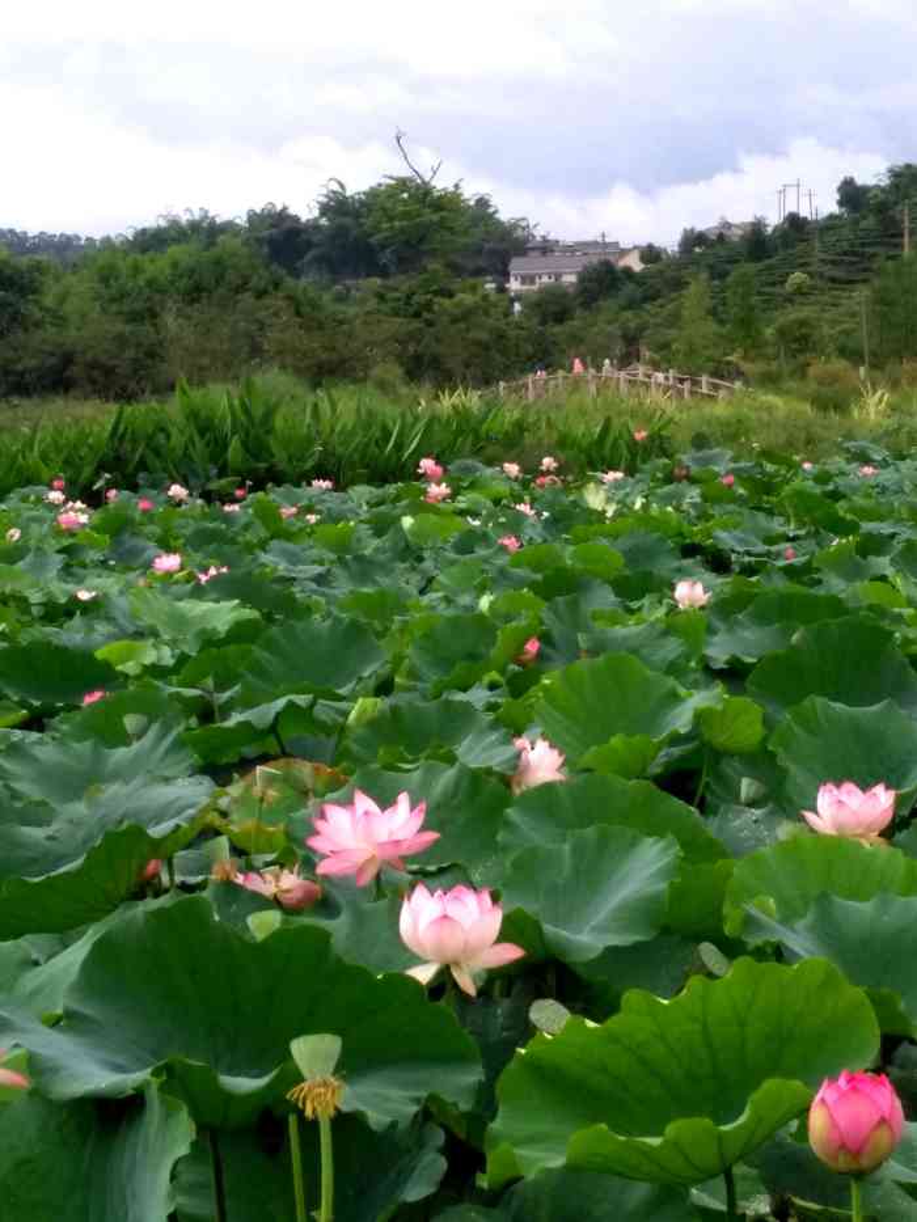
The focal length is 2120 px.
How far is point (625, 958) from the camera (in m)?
3.35
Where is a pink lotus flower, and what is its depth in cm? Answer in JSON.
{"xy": [368, 836], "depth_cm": 335.7}
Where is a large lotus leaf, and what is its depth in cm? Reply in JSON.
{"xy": [680, 1074], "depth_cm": 273.5}
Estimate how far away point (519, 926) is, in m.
3.20
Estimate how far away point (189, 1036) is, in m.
2.95
